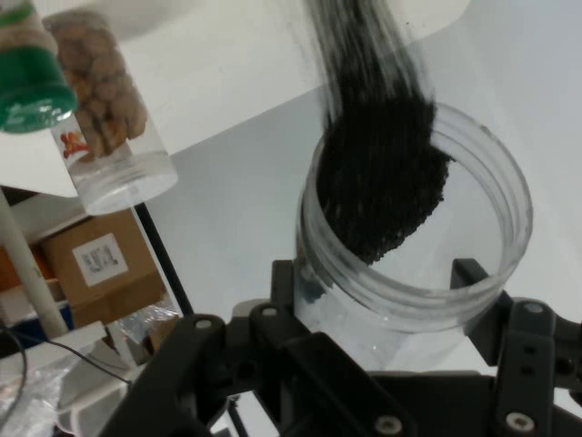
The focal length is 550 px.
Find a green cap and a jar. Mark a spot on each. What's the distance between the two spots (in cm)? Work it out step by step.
Green cap: at (37, 97), depth: about 22.6 cm
Jar: at (118, 163), depth: about 34.8 cm
Gap across the image: about 1.6 cm
Depth gap = 34.8 - 22.6 = 12.2 cm
Distance = sqrt(gap across the image^2 + depth gap^2) = sqrt(1.6^2 + 12.2^2) = 12.3 cm
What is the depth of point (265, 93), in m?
0.69
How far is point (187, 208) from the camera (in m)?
1.11
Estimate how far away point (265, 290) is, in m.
1.09
